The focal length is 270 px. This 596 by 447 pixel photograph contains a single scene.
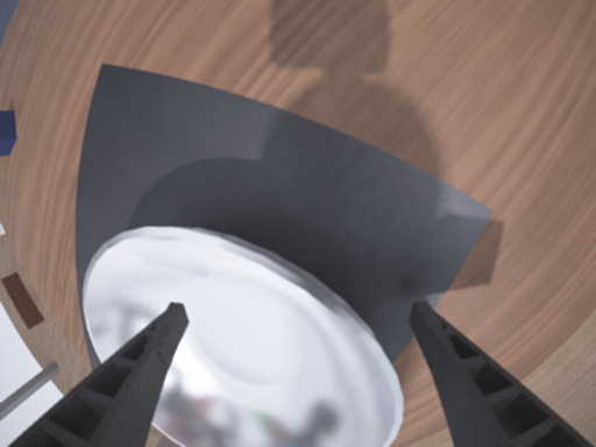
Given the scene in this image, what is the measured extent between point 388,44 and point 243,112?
72 millimetres

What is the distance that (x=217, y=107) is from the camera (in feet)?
0.383

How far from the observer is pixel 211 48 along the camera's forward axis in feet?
0.361

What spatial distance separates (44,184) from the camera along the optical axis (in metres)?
0.168

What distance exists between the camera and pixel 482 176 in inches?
3.87

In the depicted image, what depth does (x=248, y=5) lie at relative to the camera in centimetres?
10.0

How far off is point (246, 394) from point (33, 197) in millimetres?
279

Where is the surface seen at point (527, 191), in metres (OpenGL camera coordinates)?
(0.109, 0.015, -0.093)

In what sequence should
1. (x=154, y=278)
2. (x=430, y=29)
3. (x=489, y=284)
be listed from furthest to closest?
(x=154, y=278) → (x=489, y=284) → (x=430, y=29)

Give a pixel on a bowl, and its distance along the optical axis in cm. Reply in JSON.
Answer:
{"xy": [245, 343], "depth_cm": 14.3}

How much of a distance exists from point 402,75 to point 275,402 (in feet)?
0.649

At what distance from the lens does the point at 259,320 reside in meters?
0.136

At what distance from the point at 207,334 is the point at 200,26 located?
17.7cm

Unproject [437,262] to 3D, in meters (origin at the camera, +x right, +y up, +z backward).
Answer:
(0.065, -0.018, -0.112)

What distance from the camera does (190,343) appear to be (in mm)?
154

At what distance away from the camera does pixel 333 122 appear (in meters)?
0.108

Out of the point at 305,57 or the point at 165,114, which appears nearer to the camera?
the point at 305,57

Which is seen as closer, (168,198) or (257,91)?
(257,91)
